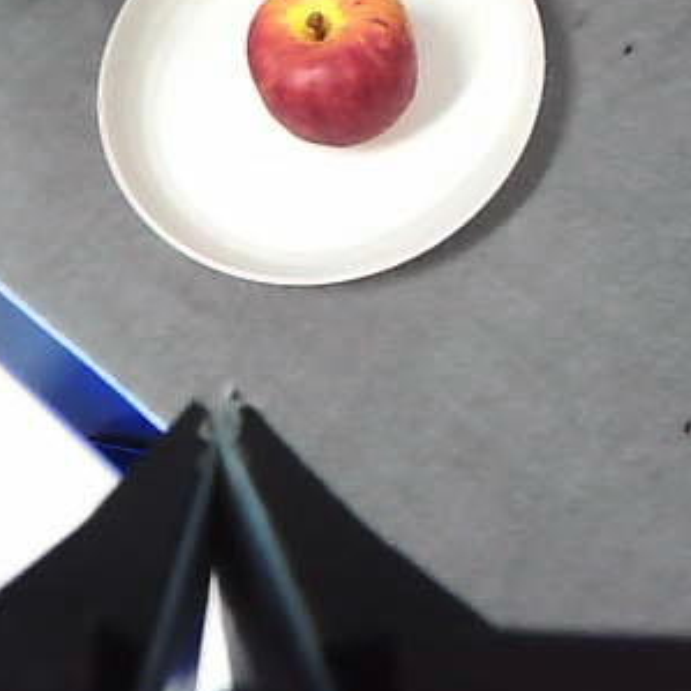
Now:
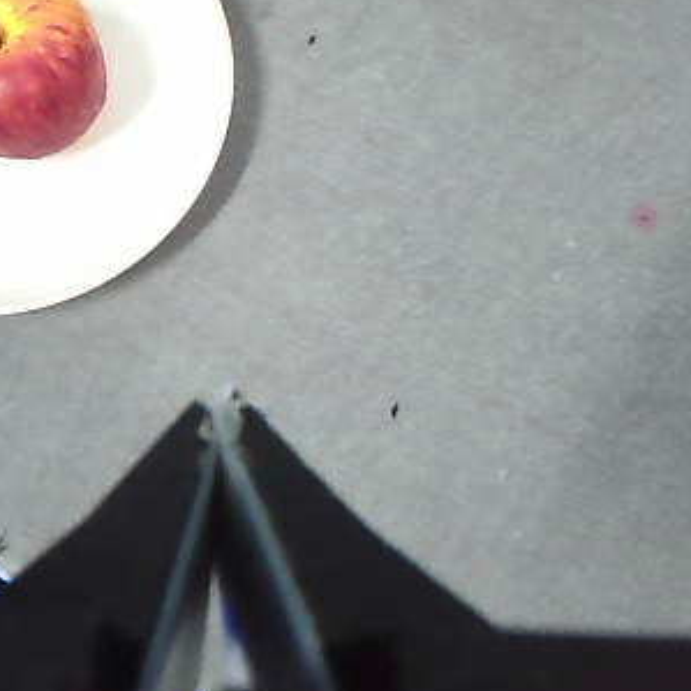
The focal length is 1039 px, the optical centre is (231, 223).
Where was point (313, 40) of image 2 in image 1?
[629, 50]
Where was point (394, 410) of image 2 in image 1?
[687, 426]
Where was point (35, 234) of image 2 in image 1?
[336, 217]
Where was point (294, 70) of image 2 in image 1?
[607, 78]
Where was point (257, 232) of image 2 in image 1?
[554, 234]
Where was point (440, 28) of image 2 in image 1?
out of view
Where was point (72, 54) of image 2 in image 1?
[389, 46]
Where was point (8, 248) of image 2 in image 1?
[310, 227]
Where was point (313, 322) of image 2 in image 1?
[605, 328]
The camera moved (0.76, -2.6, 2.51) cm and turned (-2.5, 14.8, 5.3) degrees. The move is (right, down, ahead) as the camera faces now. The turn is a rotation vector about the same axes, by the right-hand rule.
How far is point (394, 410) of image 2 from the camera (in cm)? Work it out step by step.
Match in image 1: (687, 426)
Lens distortion: small
Without the rotation = (687, 426) rotated by (2.5, -14.8, -5.3) degrees = (405, 338)
Disparity in y = 338 − 410 = -72 px
Pixels from centre = 338 − 223 = 115 px
Depth = (focal length × move down − pixels from centre × move ahead) / disparity = (1039 × (-2.6) − 115 × 2.51) / (-72) = (-2701.4 − 288.65) / (-72) = -2990.05 / (-72) = 41.5 cm
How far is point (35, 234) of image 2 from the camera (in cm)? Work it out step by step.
Match in image 1: (336, 217)
Lens distortion: small
Without the rotation = (336, 217) rotated by (2.5, -14.8, -5.3) degrees = (63, 174)
Disparity in y = 174 − 234 = -60 px
Pixels from centre = 174 − 223 = -49 px
Depth = (focal length × move down − pixels from centre × move ahead) / disparity = (1039 × (-2.6) − (-49) × 2.51) / (-60) = (-2701.4 − (-122.99)) / (-60) = -2578.41 / (-60) = 43.0 cm
